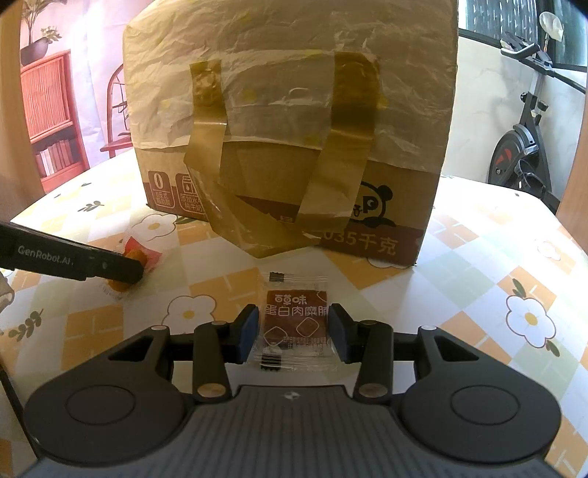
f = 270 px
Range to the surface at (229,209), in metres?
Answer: I'd say 0.170 m.
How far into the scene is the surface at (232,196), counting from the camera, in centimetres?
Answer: 17.4 cm, roughly.
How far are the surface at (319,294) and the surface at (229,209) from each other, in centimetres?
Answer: Looks like 7.6 cm.
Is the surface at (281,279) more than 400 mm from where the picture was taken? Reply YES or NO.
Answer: NO
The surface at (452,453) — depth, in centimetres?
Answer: Roughly 3.3 cm.
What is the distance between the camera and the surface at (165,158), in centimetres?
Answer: Roughly 23.6 cm from the viewpoint.
